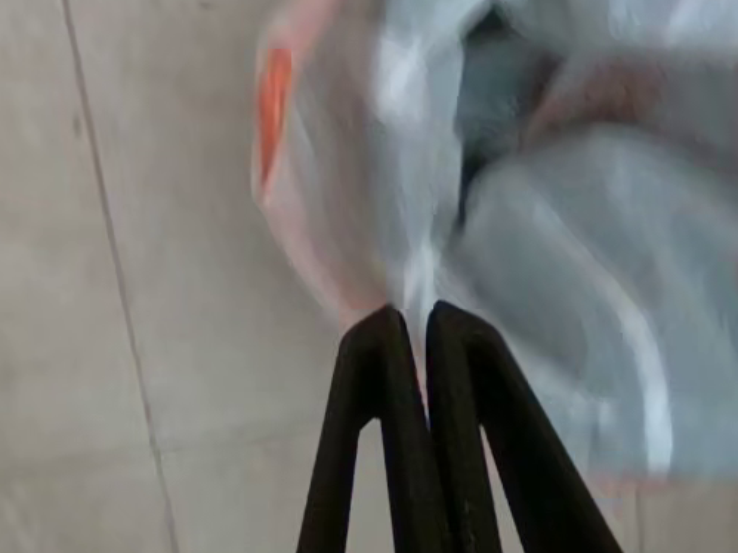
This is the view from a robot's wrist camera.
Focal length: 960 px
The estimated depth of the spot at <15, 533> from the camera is 56.3 cm.
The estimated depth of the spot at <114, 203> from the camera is 56.1 cm.
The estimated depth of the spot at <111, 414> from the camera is 56.9 cm.
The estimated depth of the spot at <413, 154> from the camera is 31.1 cm.
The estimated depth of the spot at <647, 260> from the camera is 36.2 cm.
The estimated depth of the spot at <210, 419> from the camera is 58.0 cm.
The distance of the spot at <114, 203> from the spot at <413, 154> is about 29.8 cm.
